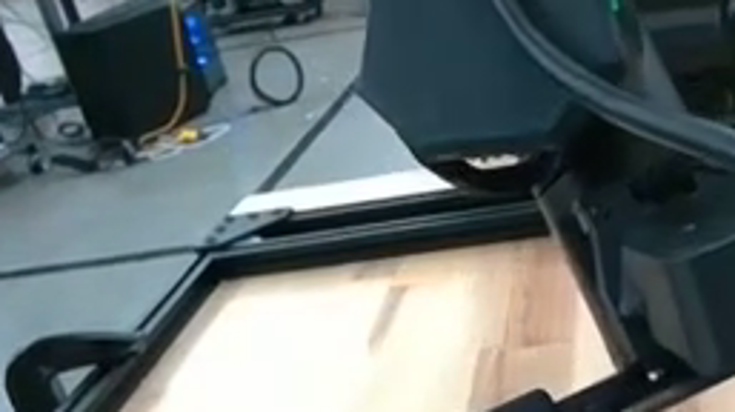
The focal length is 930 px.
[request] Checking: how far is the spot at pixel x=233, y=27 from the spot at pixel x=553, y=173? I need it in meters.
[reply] 5.426 meters
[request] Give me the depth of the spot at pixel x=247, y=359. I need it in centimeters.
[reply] 59.2 centimeters
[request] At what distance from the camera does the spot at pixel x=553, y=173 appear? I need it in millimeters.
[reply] 261 millimeters
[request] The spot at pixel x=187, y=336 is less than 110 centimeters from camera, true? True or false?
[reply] true
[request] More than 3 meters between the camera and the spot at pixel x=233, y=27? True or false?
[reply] true
